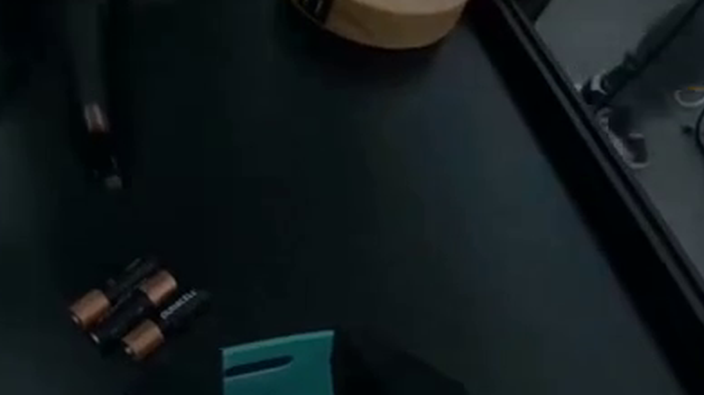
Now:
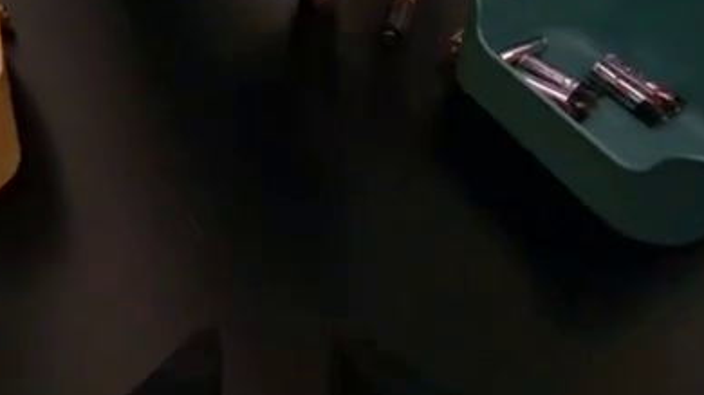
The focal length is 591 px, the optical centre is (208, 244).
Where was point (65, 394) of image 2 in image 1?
out of view
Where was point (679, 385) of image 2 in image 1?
out of view
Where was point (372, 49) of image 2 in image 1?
[102, 364]
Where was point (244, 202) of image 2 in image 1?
out of view
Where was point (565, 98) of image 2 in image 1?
out of view
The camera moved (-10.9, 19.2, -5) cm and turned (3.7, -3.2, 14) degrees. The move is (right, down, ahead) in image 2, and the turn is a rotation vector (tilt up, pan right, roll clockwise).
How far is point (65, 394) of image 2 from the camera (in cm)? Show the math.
Match in image 1: out of view, so can't triangulate
Depth by eye ~ 22.4 cm
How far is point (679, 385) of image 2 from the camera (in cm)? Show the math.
Match in image 1: out of view, so can't triangulate
Depth by eye ~ 21.4 cm
